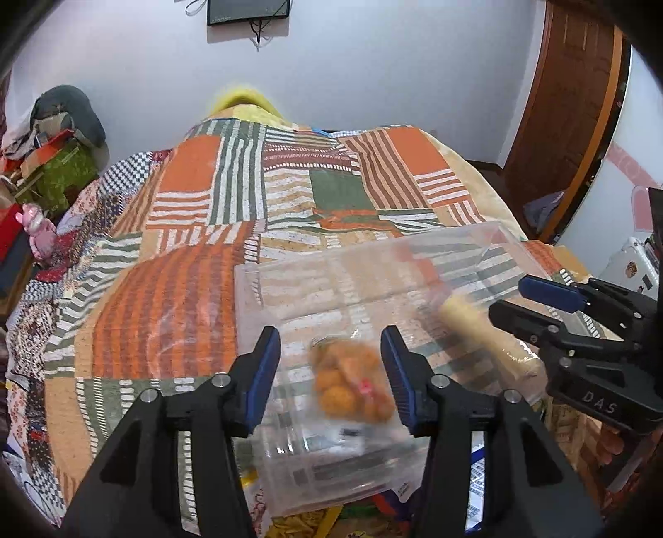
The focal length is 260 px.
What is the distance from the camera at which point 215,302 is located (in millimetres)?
220

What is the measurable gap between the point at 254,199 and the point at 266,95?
109.6 cm

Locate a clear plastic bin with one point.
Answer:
(489,232)

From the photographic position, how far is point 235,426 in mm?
63

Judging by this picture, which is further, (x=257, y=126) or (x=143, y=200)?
(x=257, y=126)

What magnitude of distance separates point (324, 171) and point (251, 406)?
45.1 cm

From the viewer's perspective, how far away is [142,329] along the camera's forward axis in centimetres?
17.9

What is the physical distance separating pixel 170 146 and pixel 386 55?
1.351 meters

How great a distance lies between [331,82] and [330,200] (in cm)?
116.7

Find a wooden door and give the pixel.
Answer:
(572, 104)

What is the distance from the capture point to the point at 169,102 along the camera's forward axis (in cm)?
93.9

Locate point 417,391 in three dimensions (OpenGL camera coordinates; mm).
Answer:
(28, -41, -74)

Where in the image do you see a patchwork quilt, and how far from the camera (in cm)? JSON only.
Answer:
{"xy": [199, 174], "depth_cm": 44.3}

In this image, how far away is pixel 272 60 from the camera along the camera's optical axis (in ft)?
3.164

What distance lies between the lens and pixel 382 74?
1.156 metres

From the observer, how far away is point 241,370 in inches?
3.24

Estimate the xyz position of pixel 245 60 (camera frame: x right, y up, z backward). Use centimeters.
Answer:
(-44.6, 105.9, -92.1)

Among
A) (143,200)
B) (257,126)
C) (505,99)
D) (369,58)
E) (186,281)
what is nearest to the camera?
(186,281)

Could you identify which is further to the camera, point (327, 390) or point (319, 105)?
point (319, 105)

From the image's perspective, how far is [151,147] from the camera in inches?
42.54
